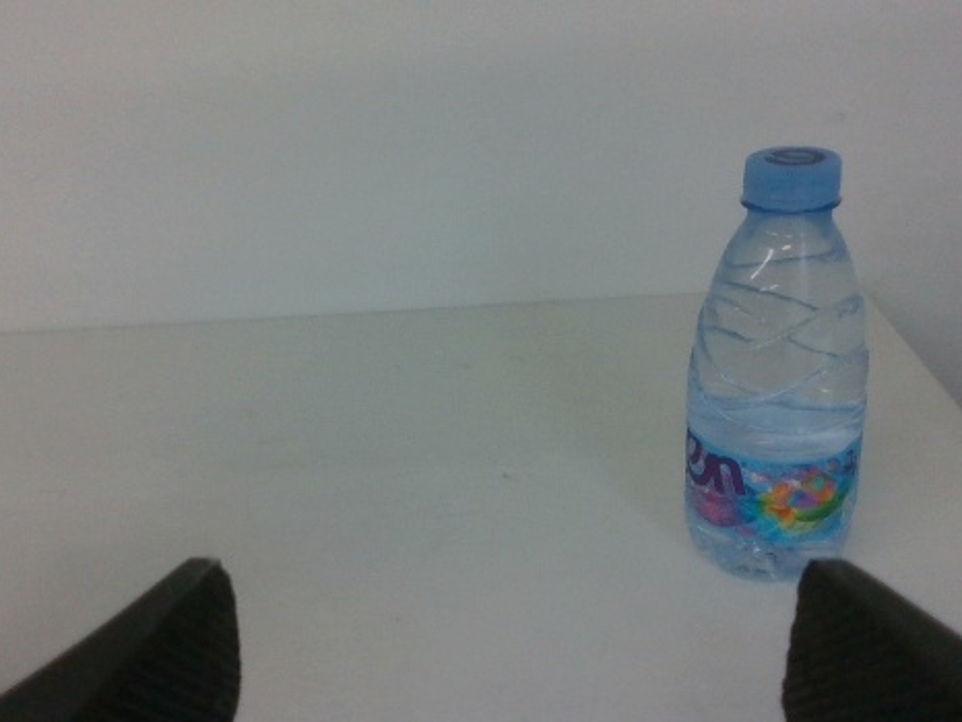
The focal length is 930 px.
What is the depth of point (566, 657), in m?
0.355
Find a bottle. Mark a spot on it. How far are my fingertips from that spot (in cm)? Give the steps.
Where the fingertips would meet: pixel (517, 618), depth ≈ 11.9 cm
Bottle: pixel (781, 357), depth ≈ 33.6 cm
Forward = object depth - fingertip depth = 33.6 - 11.9 = 21.7 cm
Right of the fingertips ≈ 10.7 cm
Down from the fingertips ≈ -3.6 cm
Total distance = √(forward² + right² + down²) = √(21.7² + 10.7² + (-3.6)²) = 24.5 cm
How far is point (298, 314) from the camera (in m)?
0.668
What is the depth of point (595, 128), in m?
0.594
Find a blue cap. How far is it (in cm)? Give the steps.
Pixel: (793, 174)
Edges: (744, 179), (839, 179)
Span in pixels = 839 - 744 = 95 px
Actual span ≈ 3.1 cm
Distance from the camera = focal length · actual span / span in pixels = 930 · 3.1 / 95 = 30.3 cm
